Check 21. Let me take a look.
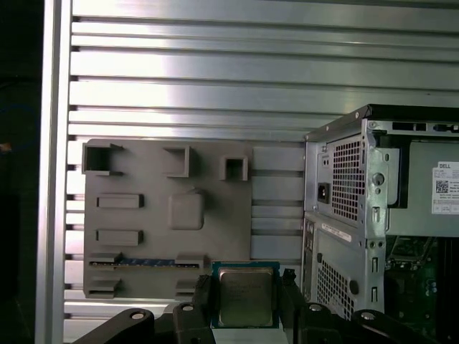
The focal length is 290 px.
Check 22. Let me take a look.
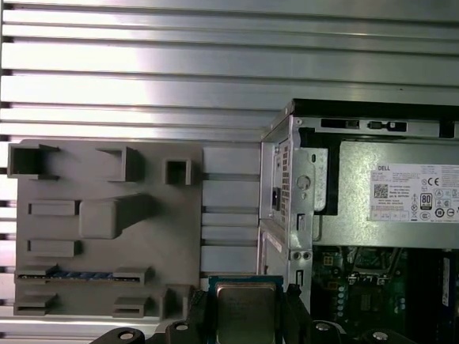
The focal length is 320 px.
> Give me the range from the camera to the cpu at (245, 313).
15.1 centimetres
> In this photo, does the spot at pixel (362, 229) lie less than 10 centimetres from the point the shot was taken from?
no
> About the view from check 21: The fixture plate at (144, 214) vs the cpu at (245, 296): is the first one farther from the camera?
yes
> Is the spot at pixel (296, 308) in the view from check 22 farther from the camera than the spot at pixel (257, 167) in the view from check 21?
no
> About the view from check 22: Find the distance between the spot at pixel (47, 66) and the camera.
38.2 centimetres
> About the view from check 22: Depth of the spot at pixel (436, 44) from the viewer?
39.4 centimetres
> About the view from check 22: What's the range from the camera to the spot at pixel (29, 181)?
36.9 centimetres
